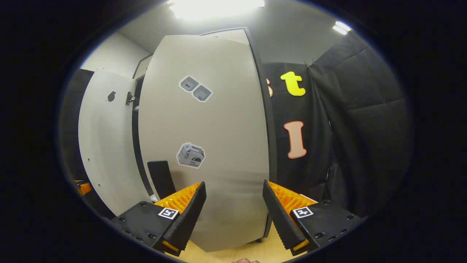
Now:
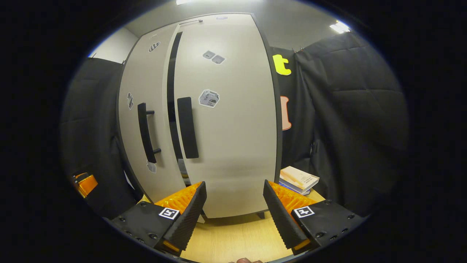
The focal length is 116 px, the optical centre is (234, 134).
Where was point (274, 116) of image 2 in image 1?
[267, 167]
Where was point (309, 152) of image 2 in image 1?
[325, 177]
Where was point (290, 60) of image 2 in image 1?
[303, 76]
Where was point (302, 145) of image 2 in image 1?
[318, 171]
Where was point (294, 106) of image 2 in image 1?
[310, 130]
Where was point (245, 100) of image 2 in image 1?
[231, 153]
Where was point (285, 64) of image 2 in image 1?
[298, 82]
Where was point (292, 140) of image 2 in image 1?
[308, 166]
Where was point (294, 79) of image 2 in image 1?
[310, 99]
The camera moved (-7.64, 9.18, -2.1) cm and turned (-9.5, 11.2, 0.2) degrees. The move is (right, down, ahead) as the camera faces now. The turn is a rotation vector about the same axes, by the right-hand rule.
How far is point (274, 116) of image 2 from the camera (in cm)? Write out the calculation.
Match in image 1: (267, 167)
Lens distortion: too large to triangulate
Depth ≈ 27.6 cm
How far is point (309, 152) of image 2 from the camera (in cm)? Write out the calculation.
Match in image 1: (325, 177)
Lens distortion: too large to triangulate
Depth ≈ 88.7 cm
